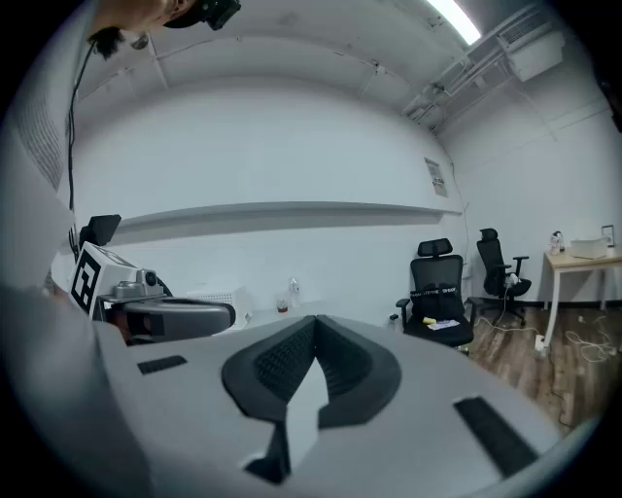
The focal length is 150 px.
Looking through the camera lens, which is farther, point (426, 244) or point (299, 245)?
point (426, 244)

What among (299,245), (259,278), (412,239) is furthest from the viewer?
(412,239)

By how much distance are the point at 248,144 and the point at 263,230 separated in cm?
65.7

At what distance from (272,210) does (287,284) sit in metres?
0.561

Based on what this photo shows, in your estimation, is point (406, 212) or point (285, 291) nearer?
point (285, 291)

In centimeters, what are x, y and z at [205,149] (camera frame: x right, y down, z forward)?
(-79.8, -70.4, 79.8)

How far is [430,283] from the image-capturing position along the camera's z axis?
47.49 inches

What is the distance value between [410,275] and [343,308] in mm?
861

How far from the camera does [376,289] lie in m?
1.263

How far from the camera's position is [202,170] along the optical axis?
2.588 ft

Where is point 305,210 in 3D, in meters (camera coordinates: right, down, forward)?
(-0.078, -0.283, 1.137)

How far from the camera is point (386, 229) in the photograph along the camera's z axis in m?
1.358

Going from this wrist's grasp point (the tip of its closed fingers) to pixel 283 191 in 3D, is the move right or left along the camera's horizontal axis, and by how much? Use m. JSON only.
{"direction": "left", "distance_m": 0.211}

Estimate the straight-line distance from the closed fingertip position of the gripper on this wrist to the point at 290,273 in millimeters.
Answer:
980

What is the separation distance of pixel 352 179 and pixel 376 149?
558mm

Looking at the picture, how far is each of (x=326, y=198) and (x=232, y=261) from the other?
0.802 meters

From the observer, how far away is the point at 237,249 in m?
0.968

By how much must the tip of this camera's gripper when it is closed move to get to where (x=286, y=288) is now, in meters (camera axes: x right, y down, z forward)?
(-0.208, 0.255, 0.934)

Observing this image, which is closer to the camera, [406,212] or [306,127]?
[306,127]

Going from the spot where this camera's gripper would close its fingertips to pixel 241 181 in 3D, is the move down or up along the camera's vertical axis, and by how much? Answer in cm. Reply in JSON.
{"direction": "up", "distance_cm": 48.4}

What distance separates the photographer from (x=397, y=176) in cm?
130.3

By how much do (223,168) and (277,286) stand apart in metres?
0.913

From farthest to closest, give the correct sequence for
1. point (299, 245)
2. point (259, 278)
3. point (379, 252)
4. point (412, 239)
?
point (412, 239), point (379, 252), point (299, 245), point (259, 278)

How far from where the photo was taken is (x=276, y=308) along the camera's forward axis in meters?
0.986

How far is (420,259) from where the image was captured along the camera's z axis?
1.378m

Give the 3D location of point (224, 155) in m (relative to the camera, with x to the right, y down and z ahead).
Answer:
(-0.641, -0.646, 0.841)

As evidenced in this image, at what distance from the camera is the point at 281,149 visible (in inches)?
38.11
